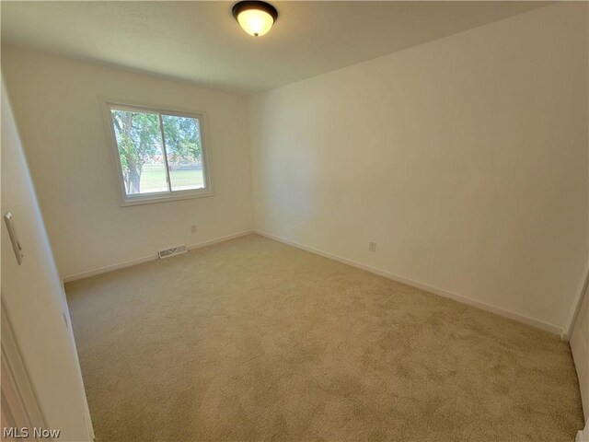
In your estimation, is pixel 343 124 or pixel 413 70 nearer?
pixel 413 70

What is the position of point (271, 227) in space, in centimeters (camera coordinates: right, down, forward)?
(-43, 13, 448)

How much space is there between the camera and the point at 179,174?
3715mm

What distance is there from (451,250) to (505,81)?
4.88ft

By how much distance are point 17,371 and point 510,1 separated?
9.61 feet

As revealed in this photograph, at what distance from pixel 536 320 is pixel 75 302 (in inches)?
168

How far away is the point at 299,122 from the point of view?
3518 millimetres

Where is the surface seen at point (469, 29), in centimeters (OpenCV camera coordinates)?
(143, -157, 202)

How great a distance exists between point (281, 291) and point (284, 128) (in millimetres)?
2407

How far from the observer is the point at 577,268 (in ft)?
6.20

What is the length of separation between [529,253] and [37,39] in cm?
461

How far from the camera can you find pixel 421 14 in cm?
181

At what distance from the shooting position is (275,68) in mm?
2900

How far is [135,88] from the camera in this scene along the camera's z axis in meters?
3.08

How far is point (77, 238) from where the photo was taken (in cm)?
291

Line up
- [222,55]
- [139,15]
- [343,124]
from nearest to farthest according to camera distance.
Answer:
[139,15]
[222,55]
[343,124]

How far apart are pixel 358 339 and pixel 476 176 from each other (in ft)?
5.77

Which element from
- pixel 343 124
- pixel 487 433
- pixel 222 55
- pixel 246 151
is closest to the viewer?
pixel 487 433

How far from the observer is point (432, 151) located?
2410 millimetres

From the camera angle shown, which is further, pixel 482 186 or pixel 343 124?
pixel 343 124

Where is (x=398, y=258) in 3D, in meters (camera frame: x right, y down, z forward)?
(1.20, 0.43, 2.85)

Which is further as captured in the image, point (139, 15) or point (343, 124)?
point (343, 124)

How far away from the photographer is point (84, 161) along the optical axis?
2.84m
